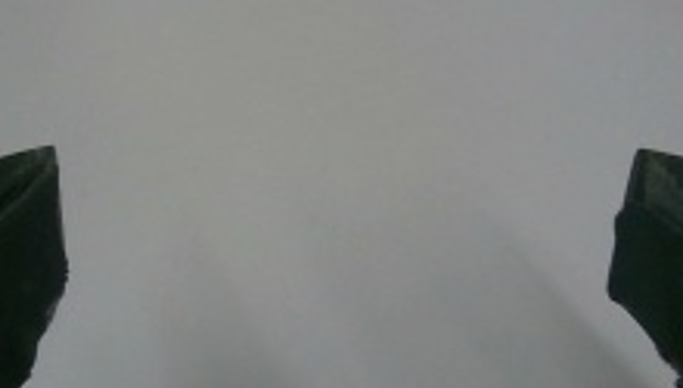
Prompt: What's the distance from my viewpoint to pixel [200, 296]? Tell me briefly.
Response: It's 188 mm away.

Prompt: distance from camera to pixel [209, 4]? Tell me briefly.
Response: I'd say 281 mm.

Prompt: Pixel [184, 94] — depth? Tell me briefly.
Response: About 244 mm.

